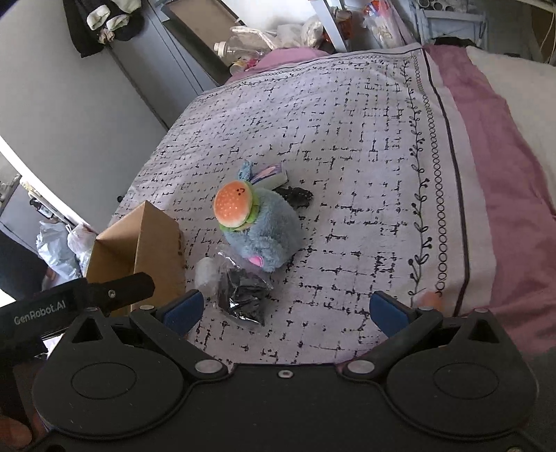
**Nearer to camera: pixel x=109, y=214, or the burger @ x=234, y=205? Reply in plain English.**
Looks like the burger @ x=234, y=205.

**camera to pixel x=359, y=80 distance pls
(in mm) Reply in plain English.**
Pixel x=359, y=80 sits about 467 mm away.

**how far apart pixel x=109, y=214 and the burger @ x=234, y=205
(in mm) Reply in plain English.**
Around 1510 mm, point to point.

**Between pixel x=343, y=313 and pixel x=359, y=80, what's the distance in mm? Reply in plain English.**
I get 464 mm.

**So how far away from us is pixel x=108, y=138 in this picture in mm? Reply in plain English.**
That's 1283 mm.

